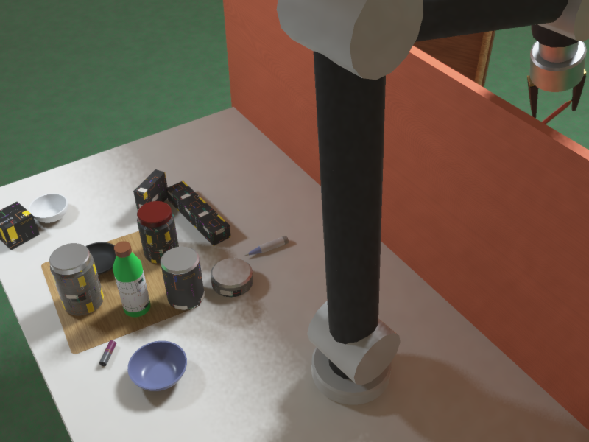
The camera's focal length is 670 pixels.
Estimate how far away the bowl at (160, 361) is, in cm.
117.5
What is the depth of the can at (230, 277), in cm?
132.4
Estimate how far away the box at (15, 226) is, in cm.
149.5
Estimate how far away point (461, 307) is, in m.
1.310
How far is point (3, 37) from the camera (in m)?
3.950
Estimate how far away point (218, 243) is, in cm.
147.2
